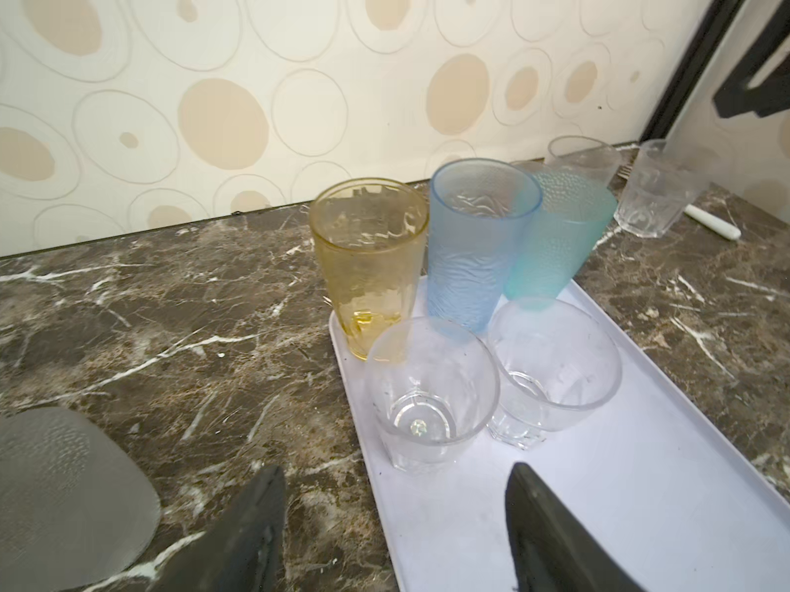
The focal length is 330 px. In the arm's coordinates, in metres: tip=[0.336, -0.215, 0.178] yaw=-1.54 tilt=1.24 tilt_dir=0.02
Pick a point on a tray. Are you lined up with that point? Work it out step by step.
Tray: pixel (645, 471)
Where the gripper would land if lowered straight down: (384, 576)
Gap right in the image: about 0.199 m
Gap up in the image: about 0.057 m
Image right, in the arm's axes = (cos(yaw), sin(yaw)) = (cos(-1.54), sin(-1.54)) = (0.031, -1.000)
Image up, in the arm's axes = (-sin(yaw), cos(yaw)) = (1.000, 0.031)
Move = gap right * image right + gap up * image up = 0.199 * (0.031, -1.000) + 0.057 * (1.000, 0.031) = (0.063, -0.197) m
Goal = tip + move = (0.336, -0.215) + (0.063, -0.197) = (0.399, -0.412) m
Distance to move = sqrt(0.063^2 + (-0.197)^2) = 0.207 m
Lined up (within 0.02 m)? 0.207 >= 0.02, so no
